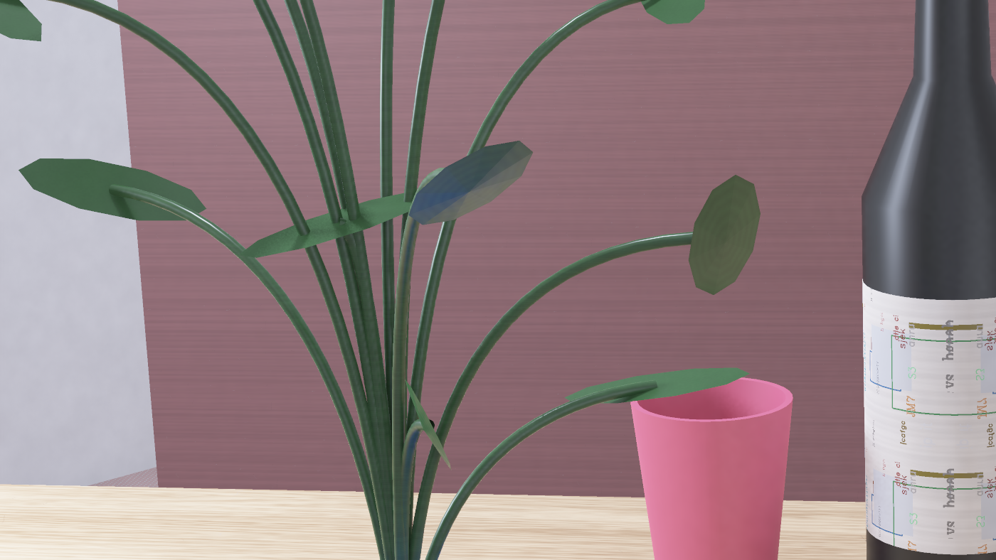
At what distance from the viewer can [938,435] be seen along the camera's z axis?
3.295 feet

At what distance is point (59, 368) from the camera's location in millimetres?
4167

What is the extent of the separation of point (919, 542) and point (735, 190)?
34.8 centimetres

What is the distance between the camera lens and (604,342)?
158.2 cm

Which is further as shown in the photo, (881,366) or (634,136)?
(634,136)

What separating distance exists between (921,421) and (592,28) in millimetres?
584

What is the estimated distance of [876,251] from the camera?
1007 mm

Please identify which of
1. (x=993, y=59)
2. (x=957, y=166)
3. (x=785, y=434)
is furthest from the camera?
(x=993, y=59)

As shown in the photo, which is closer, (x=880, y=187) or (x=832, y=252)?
(x=880, y=187)

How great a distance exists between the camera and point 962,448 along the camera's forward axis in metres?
1.004

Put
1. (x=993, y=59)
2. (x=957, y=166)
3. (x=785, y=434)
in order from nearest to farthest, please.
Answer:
(x=957, y=166) → (x=785, y=434) → (x=993, y=59)

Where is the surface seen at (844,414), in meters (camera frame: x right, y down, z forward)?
(0.224, 0.087, 1.560)

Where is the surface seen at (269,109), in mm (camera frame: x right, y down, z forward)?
(-150, -112, 1593)

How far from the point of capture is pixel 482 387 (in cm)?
160.7

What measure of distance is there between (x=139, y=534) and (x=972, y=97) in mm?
481

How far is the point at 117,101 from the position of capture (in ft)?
13.668

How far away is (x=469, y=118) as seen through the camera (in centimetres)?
156.6

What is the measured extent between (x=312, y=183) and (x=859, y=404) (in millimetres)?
385

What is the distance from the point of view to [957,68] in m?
0.990

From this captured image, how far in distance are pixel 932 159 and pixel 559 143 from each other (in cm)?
58.7

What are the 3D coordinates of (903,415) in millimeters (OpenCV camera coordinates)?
(169, 57, 1011)

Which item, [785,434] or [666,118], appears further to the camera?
[666,118]
